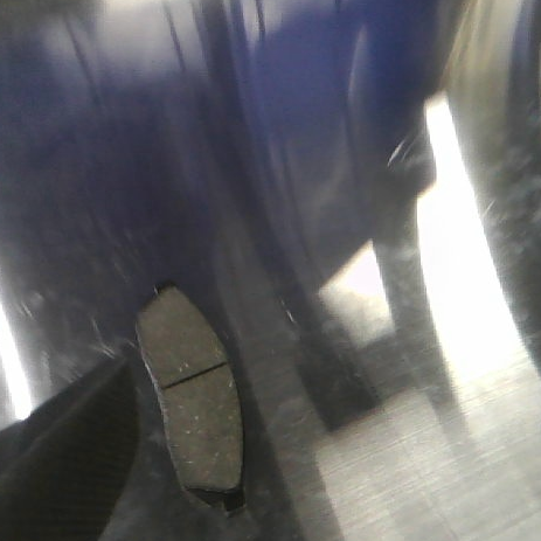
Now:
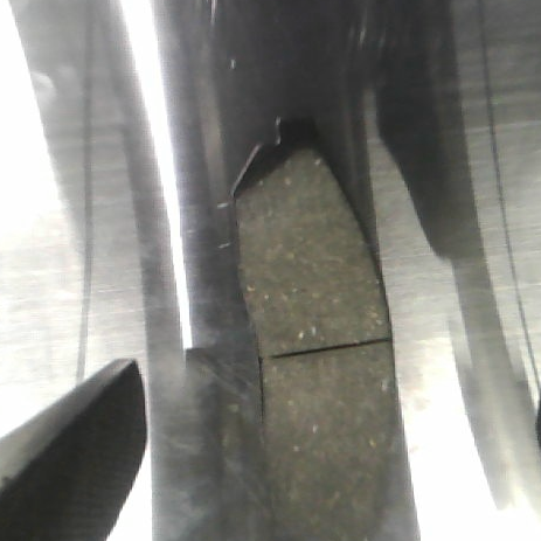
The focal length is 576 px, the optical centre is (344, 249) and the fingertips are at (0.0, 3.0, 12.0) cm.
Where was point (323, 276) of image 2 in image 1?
[186, 338]
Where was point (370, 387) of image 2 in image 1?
[223, 387]
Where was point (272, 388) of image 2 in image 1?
[169, 401]
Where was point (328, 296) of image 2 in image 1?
[191, 346]
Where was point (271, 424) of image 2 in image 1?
[171, 421]
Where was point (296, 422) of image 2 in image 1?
[185, 417]
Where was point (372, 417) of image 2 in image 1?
[227, 403]
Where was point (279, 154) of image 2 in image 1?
[156, 294]
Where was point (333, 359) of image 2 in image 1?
[200, 377]
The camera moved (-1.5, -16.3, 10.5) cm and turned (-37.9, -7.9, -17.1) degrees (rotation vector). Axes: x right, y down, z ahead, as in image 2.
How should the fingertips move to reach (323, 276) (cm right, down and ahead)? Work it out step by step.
Same point in image 1: (186, 338)
Lens distortion: small
Corrected for the turn = (186, 338) rotated by (37.9, 7.9, 17.1) degrees = (295, -111)
Disparity in y = -111 - 276 = -387 px
Pixels from centre = -111 - 249 = -360 px
Depth = (focal length · move down - pixels from centre · move ahead) / disparity = (576 · (-16.3) - (-360) · 10.5) / (-387) = (-9388.8 - (-3780)) / (-387) = -5608.8 / (-387) = 14.5 cm
Right of the camera = (x - centre x) · depth / focal length = (323 - 344) · 14.5 / 576 = -0.5 cm
Down from the camera = (y - centre y) · depth / focal length = (276 - 249) · 14.5 / 576 = 0.7 cm
Offset = (right, down, depth) - fingertips = (-0.5, 0.7, 14.5) - (0.0, 3.0, 12.0) = (-0.5, -2.3, 2.5) cm
Between the fingers? no
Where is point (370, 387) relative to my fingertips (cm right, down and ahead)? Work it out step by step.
Same point in image 1: (223, 387)
Lens distortion: small
Corrected for the turn = (223, 387) rotated by (37.9, 7.9, 17.1) degrees = (323, -40)
Disparity in y = -40 - 387 = -427 px
Pixels from centre = -40 - 249 = -289 px
Depth = (focal length · move down - pixels from centre · move ahead) / disparity = (576 · (-16.3) - (-289) · 10.5) / (-427) = (-9388.8 - (-3034.5)) / (-427) = -6354.3 / (-427) = 14.9 cm
Right of the camera = (x - centre x) · depth / focal length = (370 - 344) · 14.9 / 576 = 0.7 cm
Down from the camera = (y - centre y) · depth / focal length = (387 - 249) · 14.9 / 576 = 3.6 cm
Offset = (right, down, depth) - fingertips = (0.7, 3.6, 14.9) - (0.0, 3.0, 12.0) = (0.7, 0.6, 2.9) cm
Between the fingers? no
